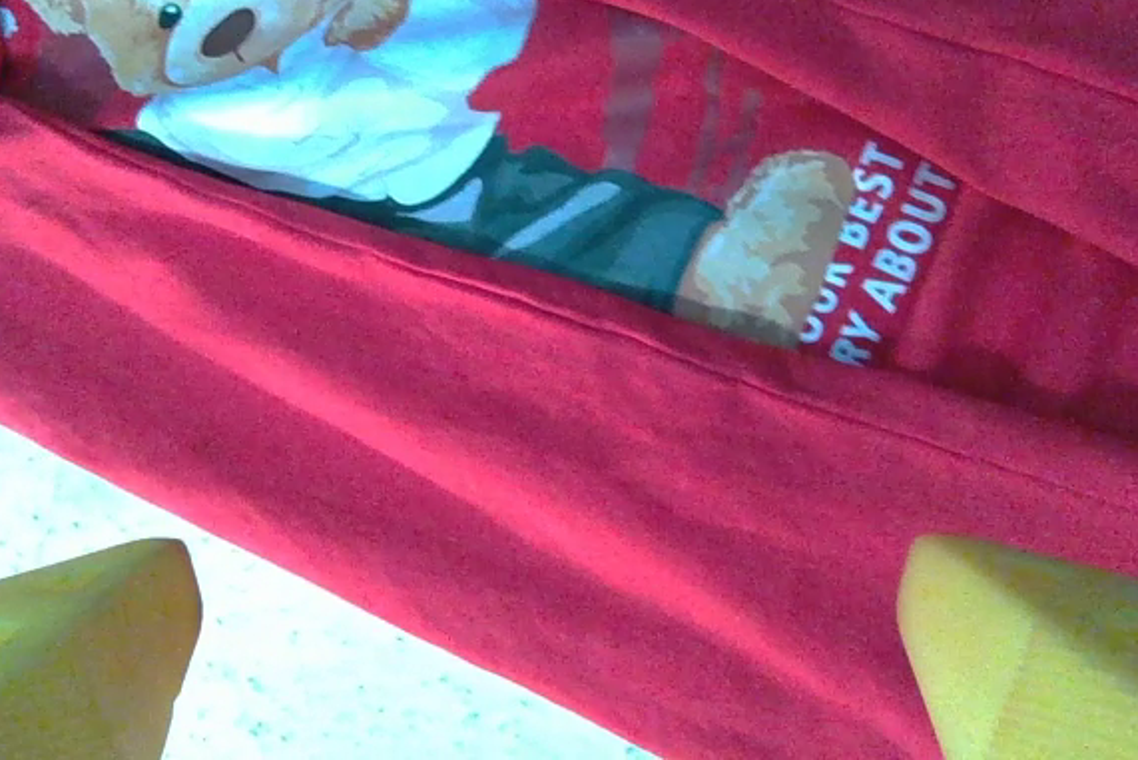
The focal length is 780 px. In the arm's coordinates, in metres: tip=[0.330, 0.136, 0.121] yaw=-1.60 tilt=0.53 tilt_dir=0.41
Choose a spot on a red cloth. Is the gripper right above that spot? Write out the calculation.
Red cloth: at (654, 515)
Going straight down, the gripper lands at: (643, 439)
Offset right in the image ≈ 0.003 m
Offset up in the image ≈ -0.018 m
Image right, in the arm's axes = (cos(yaw), sin(yaw)) = (cos(-1.60), sin(-1.60)) = (-0.029, -1.000)
Image up, in the arm's axes = (-sin(yaw), cos(yaw)) = (1.000, -0.029)
Move = offset right · image right + offset up · image up = 0.003 · (-0.029, -1.000) + (-0.018) · (1.000, -0.029) = (-0.018, -0.002) m
Goal = tip + move = (0.330, 0.136) + (-0.018, -0.002) = (0.312, 0.134) m
Distance to move = √((-0.018)² + (-0.002)²) = 0.018 m
Lined up (within 0.02 m)? 0.018 < 0.02, so yes
